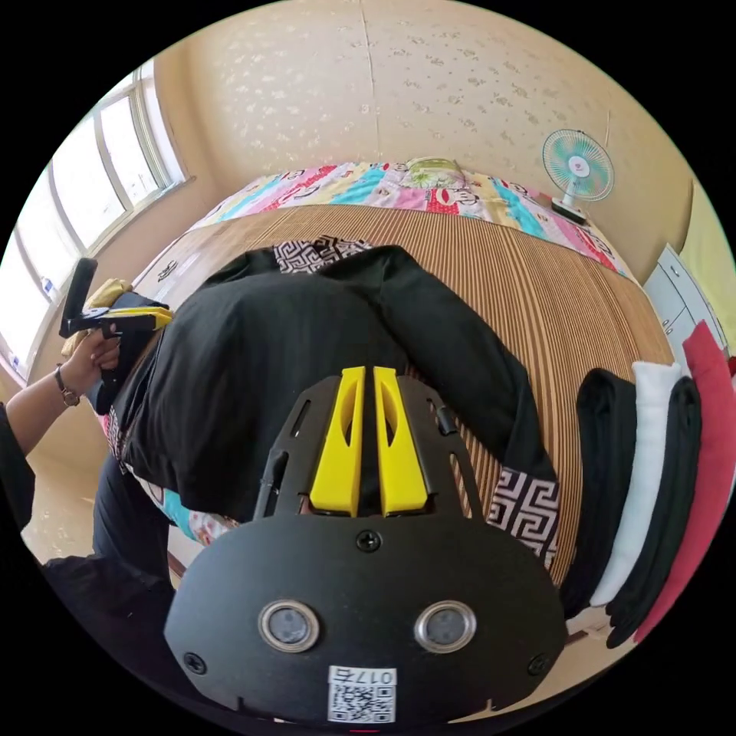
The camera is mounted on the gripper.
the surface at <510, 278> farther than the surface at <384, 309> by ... 57 millimeters.
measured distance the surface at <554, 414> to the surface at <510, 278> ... 283 millimeters.
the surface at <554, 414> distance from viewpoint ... 227 millimeters.
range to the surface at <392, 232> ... 456 millimeters.
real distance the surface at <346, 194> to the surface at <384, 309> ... 677 millimeters.
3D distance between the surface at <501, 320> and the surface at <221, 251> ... 752 millimeters.
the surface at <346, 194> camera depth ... 638 millimeters.
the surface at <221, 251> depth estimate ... 508 millimeters.
